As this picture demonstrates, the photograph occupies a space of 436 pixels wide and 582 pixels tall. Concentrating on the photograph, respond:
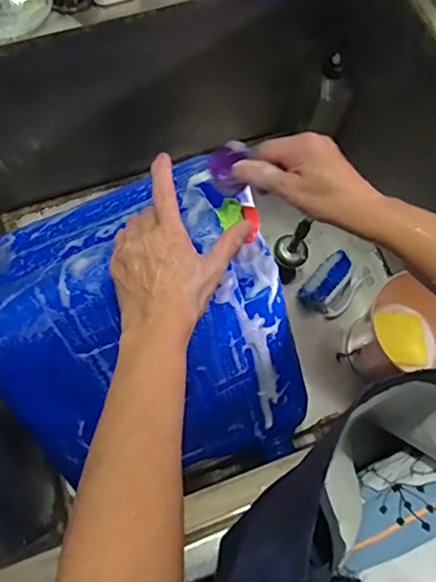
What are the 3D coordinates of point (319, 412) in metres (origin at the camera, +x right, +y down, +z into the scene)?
(0.161, 0.189, 0.882)

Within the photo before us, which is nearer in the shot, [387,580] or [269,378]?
[387,580]

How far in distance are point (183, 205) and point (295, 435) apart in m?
0.468

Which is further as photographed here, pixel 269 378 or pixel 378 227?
pixel 269 378

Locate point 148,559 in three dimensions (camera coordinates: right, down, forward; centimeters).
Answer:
(-4.0, 15.2, 32.4)

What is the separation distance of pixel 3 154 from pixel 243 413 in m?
0.518

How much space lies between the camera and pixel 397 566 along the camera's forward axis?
0.233 metres

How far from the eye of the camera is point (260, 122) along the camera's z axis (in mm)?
951

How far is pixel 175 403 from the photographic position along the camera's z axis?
0.396 m

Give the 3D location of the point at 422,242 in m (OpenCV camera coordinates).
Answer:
(0.158, -0.039, 0.417)

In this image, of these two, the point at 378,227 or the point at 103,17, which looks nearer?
the point at 378,227

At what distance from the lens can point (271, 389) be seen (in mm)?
657

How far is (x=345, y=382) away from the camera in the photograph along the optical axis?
0.899 m

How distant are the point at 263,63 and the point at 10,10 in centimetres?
43.6

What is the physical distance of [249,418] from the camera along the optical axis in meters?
0.674

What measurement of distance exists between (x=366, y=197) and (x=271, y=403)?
32.1 cm

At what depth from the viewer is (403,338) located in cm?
83.4

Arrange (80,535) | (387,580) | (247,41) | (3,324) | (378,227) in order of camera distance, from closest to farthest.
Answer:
(387,580)
(80,535)
(378,227)
(3,324)
(247,41)

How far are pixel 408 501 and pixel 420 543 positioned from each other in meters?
0.023

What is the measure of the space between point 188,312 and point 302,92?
595 millimetres

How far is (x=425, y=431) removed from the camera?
0.275 meters

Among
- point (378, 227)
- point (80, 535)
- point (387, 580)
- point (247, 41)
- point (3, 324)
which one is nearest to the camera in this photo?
point (387, 580)

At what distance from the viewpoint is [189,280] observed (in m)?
0.435
